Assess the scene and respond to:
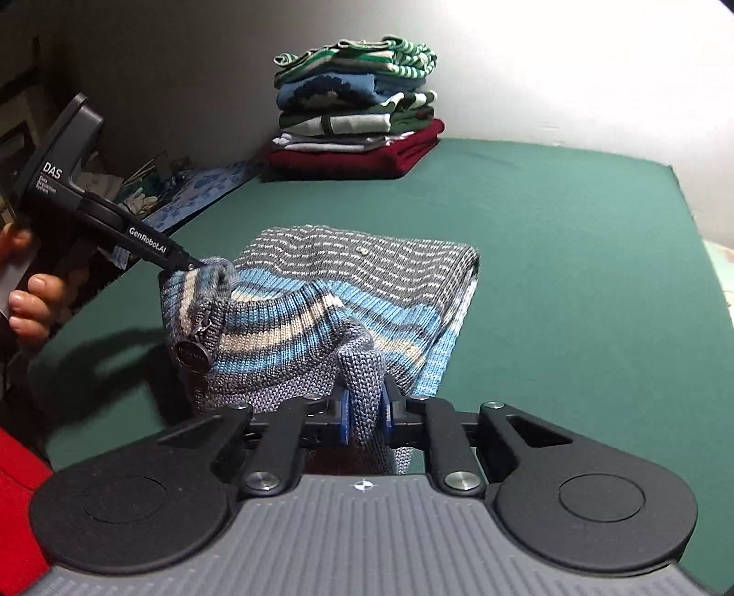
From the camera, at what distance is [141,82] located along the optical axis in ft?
2.969

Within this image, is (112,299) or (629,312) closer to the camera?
(629,312)

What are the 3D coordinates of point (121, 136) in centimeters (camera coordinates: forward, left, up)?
(118.1, 115.4, 76.6)

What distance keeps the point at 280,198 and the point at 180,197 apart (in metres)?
0.411

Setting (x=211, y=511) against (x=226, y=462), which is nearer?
(x=211, y=511)

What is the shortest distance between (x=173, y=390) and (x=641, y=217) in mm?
535

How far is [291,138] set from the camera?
55.2 cm

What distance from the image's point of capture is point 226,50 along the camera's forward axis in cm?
69.4

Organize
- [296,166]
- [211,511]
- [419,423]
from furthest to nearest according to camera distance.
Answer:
[296,166] → [419,423] → [211,511]

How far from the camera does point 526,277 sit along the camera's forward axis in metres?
0.277

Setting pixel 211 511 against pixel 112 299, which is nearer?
pixel 211 511

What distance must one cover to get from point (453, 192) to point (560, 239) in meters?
0.166

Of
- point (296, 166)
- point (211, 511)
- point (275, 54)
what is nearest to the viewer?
point (211, 511)

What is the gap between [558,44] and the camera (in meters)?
0.394

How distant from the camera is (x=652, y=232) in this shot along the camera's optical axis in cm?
28.4

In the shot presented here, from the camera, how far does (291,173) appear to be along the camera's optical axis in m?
0.580

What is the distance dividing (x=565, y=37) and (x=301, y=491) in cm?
67.7

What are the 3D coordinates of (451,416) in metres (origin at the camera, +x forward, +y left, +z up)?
(0.087, -0.023, -0.032)

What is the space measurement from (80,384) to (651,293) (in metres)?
0.589

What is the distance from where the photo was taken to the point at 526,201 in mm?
376

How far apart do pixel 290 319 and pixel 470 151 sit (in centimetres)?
50.6

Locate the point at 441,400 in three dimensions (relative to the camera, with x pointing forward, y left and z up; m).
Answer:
(0.098, -0.023, -0.031)

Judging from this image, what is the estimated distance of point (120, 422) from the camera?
232 millimetres
